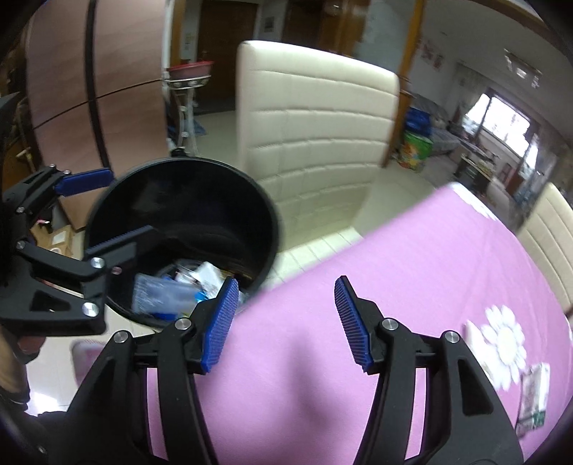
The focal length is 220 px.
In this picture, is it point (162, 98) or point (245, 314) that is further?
point (162, 98)

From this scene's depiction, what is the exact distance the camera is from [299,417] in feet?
0.373

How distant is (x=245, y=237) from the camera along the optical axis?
29.4 centimetres

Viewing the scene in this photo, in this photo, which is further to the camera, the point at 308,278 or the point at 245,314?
the point at 308,278

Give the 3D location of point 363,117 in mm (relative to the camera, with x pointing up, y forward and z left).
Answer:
(253, 428, -174)

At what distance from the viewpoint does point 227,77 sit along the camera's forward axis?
3083mm

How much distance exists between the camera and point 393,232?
268 mm

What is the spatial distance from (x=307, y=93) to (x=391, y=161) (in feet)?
8.084

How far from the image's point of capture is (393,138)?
6.383 feet

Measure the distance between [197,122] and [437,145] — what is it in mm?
3435

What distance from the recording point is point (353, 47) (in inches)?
70.33

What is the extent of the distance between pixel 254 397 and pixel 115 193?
0.859ft

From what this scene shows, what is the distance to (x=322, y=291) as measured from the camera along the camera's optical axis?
0.195m

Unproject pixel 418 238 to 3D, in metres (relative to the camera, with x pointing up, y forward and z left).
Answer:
(-0.012, 0.266, -0.183)

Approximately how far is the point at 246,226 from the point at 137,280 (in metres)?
0.165

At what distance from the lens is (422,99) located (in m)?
2.973

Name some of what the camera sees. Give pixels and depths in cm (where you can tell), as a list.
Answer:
- printed daisy [505, 336]
- pale crumpled scrap [475, 334]
- small printed carton [534, 401]
- pink tablecloth [412, 258]: 23.9 cm

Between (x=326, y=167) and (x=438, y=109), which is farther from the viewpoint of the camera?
(x=438, y=109)
